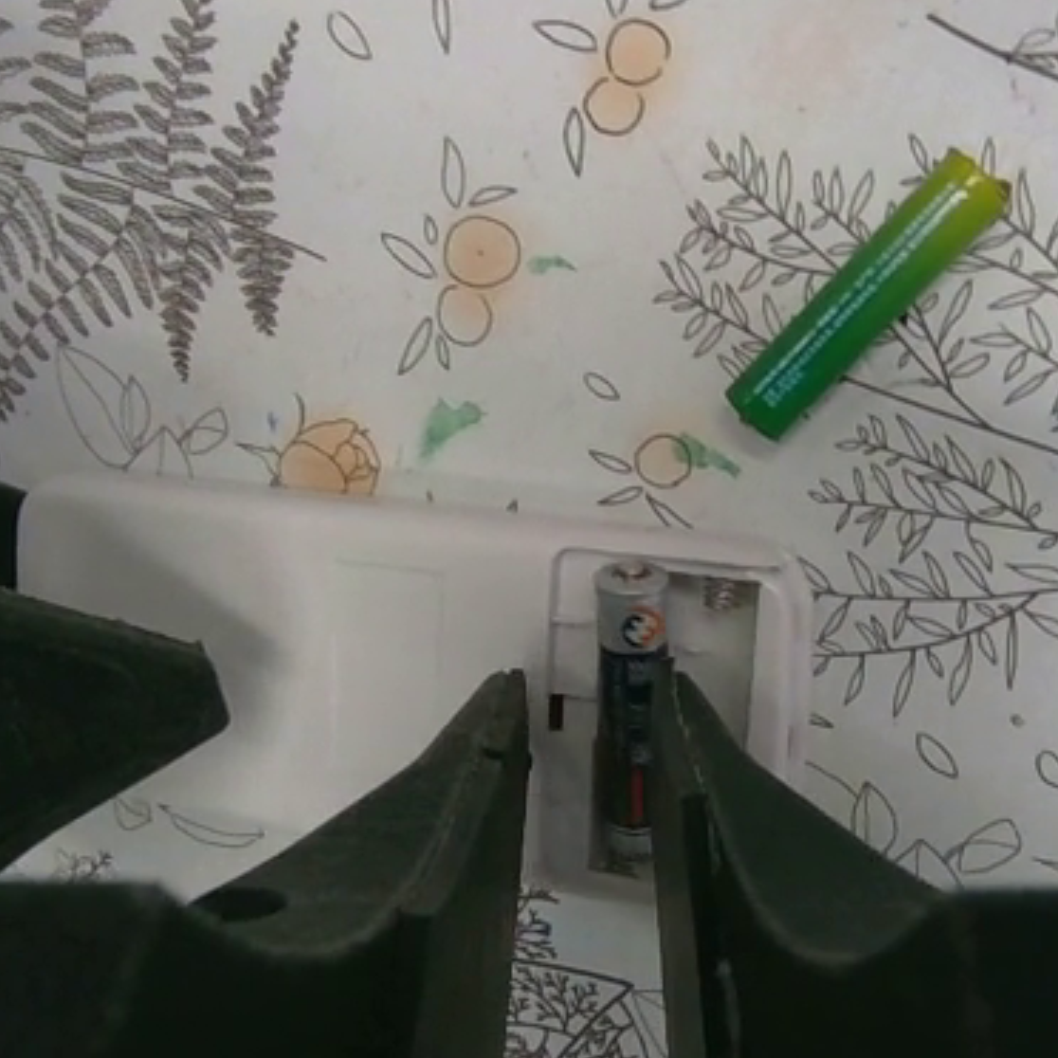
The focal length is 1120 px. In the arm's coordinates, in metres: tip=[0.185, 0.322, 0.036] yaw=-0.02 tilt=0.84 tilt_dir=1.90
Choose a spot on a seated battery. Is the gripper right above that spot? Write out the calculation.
Seated battery: at (627, 675)
Going straight down, the gripper lands at: (600, 691)
Gap right in the picture: about 0.004 m
Gap up in the picture: about 0.003 m
Picture right, in the arm's axes = (cos(yaw), sin(yaw)) = (cos(-0.02), sin(-0.02)) = (1.000, -0.020)
Picture up, in the arm's axes = (-sin(yaw), cos(yaw)) = (0.020, 1.000)
Move = gap right * picture right + gap up * picture up = 0.004 * (1.000, -0.020) + 0.003 * (0.020, 1.000) = (0.004, 0.003) m
New position = tip + move = (0.185, 0.322) + (0.004, 0.003) = (0.189, 0.325) m
Distance to move = sqrt(0.004^2 + 0.003^2) = 0.005 m
Lined up (within 0.02 m)? 0.005 < 0.02, so yes
